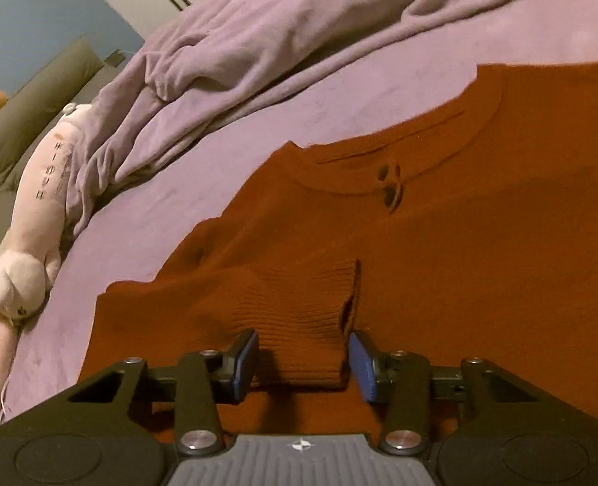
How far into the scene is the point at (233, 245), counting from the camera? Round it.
Roughly 10 in from the viewpoint.

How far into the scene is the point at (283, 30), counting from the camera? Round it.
Roughly 15 in from the viewpoint.

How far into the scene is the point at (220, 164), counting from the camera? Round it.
Roughly 16 in from the viewpoint.

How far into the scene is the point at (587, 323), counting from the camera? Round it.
Roughly 4 in from the viewpoint.

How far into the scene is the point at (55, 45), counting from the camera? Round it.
Roughly 53 in from the viewpoint.

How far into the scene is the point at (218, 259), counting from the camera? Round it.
Roughly 10 in from the viewpoint.

